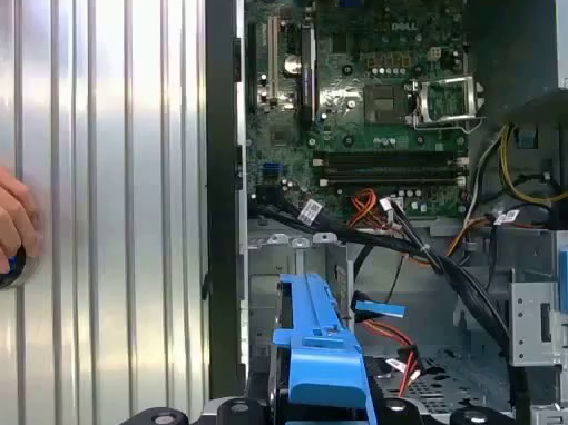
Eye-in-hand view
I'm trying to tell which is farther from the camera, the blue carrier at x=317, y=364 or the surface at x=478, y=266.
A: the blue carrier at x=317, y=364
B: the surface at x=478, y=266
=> B
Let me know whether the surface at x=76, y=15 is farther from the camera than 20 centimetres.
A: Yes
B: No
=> A
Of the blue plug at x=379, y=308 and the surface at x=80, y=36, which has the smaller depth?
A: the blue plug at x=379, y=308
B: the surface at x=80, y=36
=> A
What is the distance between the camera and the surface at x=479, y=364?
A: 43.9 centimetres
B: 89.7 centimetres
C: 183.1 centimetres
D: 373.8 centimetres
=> A
